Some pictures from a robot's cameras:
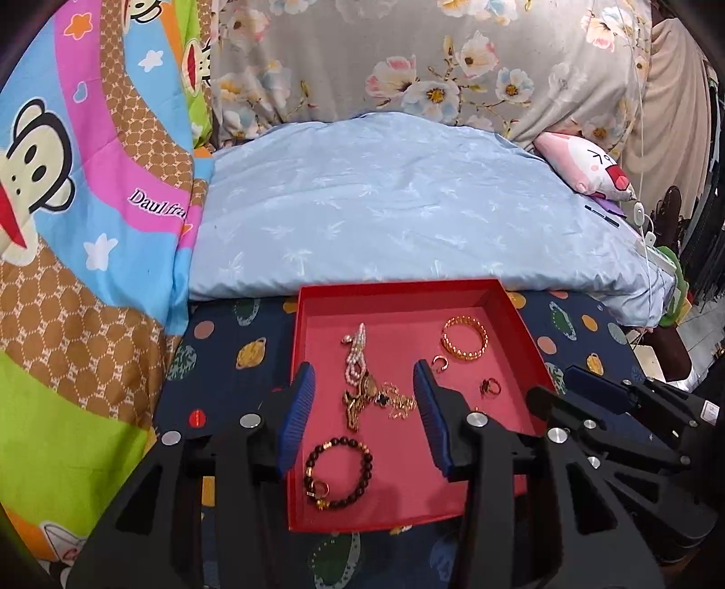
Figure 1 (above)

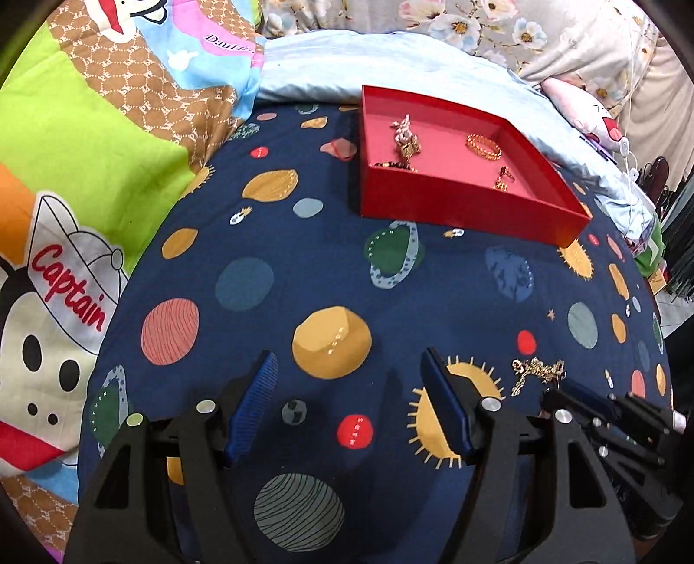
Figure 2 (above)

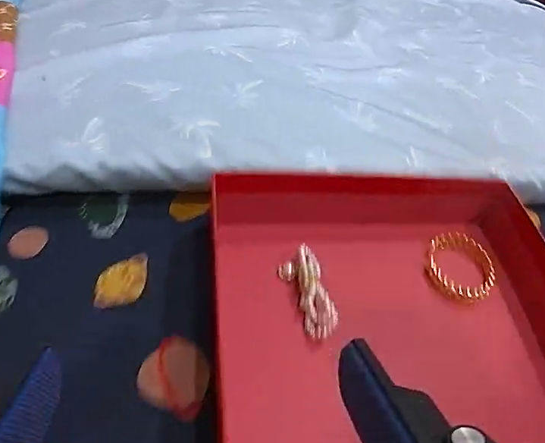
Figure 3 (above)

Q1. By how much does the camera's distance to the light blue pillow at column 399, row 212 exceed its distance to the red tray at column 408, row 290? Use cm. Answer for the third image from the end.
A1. 13.4

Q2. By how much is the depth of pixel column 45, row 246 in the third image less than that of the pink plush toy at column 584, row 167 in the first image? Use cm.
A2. 35.9

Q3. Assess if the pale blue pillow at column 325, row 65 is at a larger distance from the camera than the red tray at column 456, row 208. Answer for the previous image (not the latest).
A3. Yes

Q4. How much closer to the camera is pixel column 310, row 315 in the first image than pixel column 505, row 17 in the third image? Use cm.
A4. 51.3

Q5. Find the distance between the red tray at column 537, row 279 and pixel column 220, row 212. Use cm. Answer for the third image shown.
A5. 24.3

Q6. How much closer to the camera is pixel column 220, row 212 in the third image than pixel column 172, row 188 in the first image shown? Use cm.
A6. 5.8

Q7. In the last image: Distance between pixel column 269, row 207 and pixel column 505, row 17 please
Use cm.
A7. 83.0

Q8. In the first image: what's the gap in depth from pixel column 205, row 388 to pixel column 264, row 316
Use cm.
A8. 7.7

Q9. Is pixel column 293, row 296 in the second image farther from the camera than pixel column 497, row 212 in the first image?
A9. No

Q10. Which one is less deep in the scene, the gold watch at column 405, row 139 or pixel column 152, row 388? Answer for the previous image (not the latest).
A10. pixel column 152, row 388

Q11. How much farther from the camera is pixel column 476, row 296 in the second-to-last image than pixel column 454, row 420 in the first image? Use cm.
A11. 10.2

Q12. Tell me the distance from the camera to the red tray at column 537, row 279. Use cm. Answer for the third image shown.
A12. 30.8

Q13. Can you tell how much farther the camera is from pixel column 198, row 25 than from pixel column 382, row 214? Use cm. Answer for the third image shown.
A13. 16.8

